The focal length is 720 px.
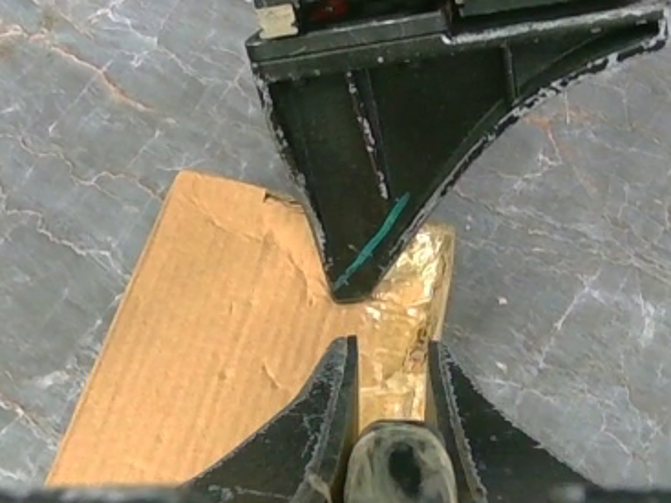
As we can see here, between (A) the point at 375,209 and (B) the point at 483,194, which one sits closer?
(A) the point at 375,209

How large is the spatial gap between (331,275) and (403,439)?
0.414 feet

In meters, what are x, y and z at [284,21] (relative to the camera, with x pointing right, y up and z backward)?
(-0.011, 0.053, -0.167)

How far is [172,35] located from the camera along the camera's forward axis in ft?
1.091

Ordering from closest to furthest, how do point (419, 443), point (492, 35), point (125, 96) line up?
point (419, 443)
point (492, 35)
point (125, 96)

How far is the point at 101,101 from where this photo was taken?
31.6 centimetres

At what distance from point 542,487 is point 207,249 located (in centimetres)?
16.9

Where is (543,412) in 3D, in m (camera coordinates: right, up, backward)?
(0.075, -0.058, -0.250)

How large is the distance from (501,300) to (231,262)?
0.345 feet

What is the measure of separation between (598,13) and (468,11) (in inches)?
1.19

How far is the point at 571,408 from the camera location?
250 mm

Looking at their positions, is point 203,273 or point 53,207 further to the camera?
point 53,207

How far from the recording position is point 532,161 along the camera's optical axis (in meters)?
0.298

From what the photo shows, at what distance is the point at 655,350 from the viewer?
0.850 ft

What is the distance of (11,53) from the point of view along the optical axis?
329mm

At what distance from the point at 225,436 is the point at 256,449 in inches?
4.65

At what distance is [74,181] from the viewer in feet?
0.978

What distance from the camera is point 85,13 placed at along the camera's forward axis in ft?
1.111

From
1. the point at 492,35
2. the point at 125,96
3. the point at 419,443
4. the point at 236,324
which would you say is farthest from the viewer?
the point at 125,96

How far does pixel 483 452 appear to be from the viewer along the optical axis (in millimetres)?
91

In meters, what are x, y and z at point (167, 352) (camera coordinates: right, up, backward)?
(-0.050, -0.030, -0.221)

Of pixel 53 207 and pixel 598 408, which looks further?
pixel 53 207

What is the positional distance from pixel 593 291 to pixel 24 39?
0.270 meters
